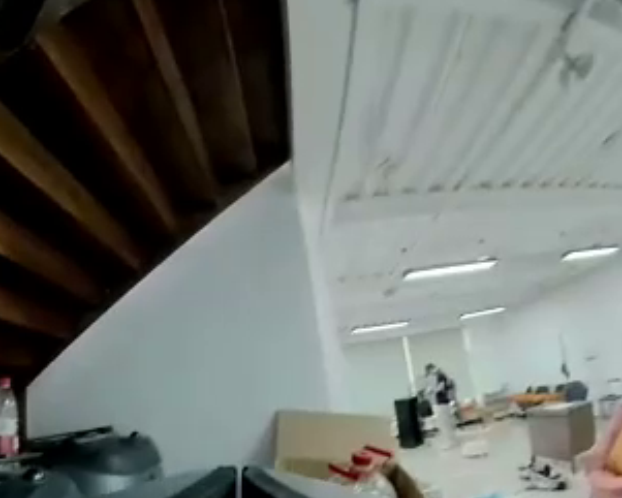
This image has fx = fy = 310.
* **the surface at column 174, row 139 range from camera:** 121cm.
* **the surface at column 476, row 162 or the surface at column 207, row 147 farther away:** The surface at column 476, row 162.
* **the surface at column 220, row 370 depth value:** 141cm.
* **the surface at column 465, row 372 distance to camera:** 484cm.
